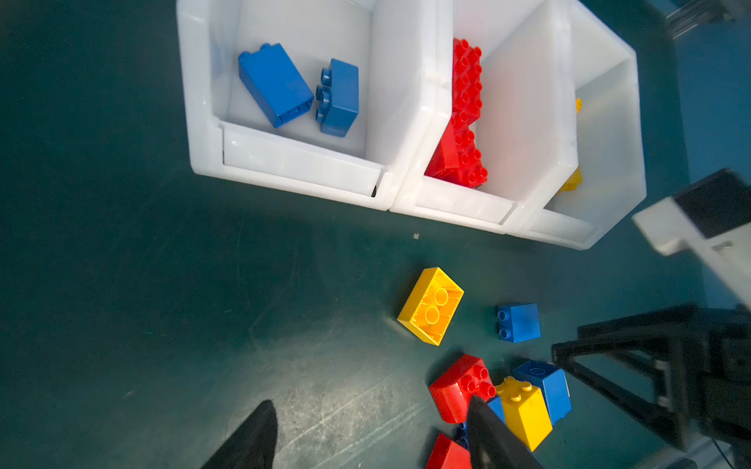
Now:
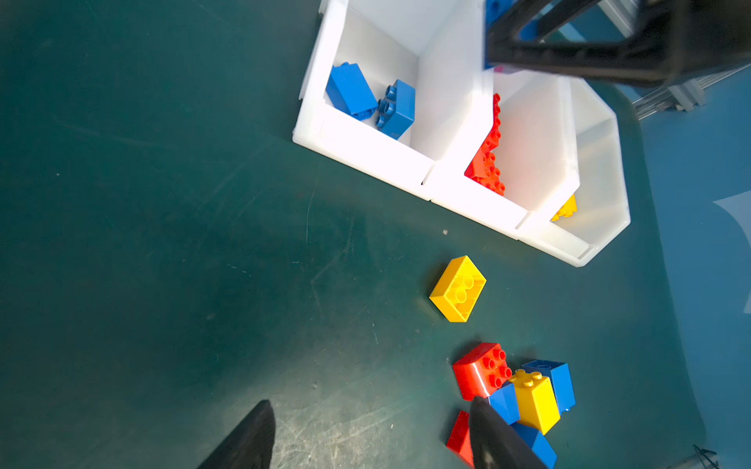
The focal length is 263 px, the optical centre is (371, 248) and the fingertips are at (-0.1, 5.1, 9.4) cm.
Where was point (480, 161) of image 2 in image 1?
[452, 146]
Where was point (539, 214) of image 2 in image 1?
[528, 205]
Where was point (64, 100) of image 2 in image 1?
out of view
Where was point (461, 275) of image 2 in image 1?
[431, 291]
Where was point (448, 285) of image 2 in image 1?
[416, 305]
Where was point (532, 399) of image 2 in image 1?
[519, 416]
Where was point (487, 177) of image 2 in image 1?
[464, 164]
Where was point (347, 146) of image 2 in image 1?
[265, 169]
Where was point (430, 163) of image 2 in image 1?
[380, 169]
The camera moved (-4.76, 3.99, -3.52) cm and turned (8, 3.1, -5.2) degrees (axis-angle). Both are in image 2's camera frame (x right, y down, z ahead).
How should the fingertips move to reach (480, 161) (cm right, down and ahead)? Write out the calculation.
Same point in image 1: (452, 146)
Lens distortion: small
With the camera's turn undone = (452, 146) rotated by (-8, -3.1, 5.2) degrees = (441, 194)
Disparity in x = 441 - 480 = -39 px
Pixels from centre = 441 - 371 = 70 px
Depth = (focal length * move right - pixels from centre * move ahead) / disparity = (263 * (-4.76) - 70 * (-3.52)) / (-39) = (-1251.88 - (-246.4)) / (-39) = -1005.48 / (-39) = 25.8 cm
Right of the camera: about 10.7 cm
Down from the camera: about -8.1 cm
From the fingertips = (right, down, depth) - fingertips = (10.7, -8.1, 25.8) - (-0.1, 5.1, 9.4) = (10.8, -13.2, 16.4) cm
Is that point where the fingertips would close? no
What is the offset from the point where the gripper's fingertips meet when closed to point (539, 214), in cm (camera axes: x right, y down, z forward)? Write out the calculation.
Same point in image 1: (528, 205)
Lens distortion: small
With the camera's turn undone = (528, 205) rotated by (-8, -3.1, 5.2) degrees = (509, 256)
Disparity in y = 256 - 214 = 42 px
Pixels from centre = 256 - 248 = 8 px
Depth = (focal length * move down - pixels from centre * move ahead) / disparity = (263 * 3.99 - 8 * (-3.52)) / 42 = (1049.37 - (-28.16)) / 42 = 1077.53 / 42 = 25.7 cm
Right of the camera = (x - centre x) * depth / focal length = (539 - 371) * 25.7 / 263 = 16.4 cm
Down from the camera = (y - centre y) * depth / focal length = (214 - 248) * 25.7 / 263 = -3.3 cm
From the fingertips = (right, down, depth) - fingertips = (16.4, -3.3, 25.7) - (-0.1, 5.1, 9.4) = (16.5, -8.4, 16.3) cm
Is that point where the fingertips would close? no
